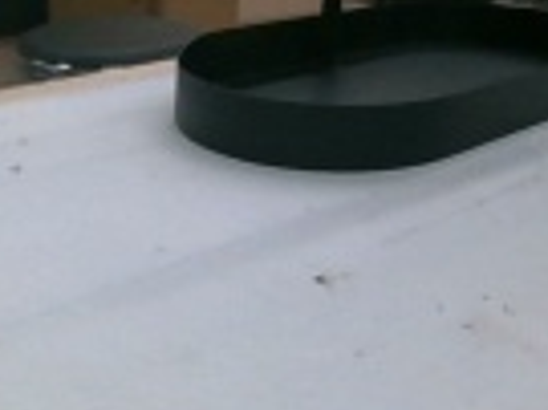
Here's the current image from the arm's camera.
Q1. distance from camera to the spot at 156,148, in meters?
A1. ~0.403m

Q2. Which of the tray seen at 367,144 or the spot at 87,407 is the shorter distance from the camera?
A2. the spot at 87,407

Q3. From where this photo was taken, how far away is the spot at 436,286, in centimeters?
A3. ~28.9cm

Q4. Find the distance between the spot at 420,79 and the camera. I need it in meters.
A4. ~0.524m

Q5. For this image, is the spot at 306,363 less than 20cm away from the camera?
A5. no

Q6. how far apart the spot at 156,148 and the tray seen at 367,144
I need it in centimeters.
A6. ~9.7cm

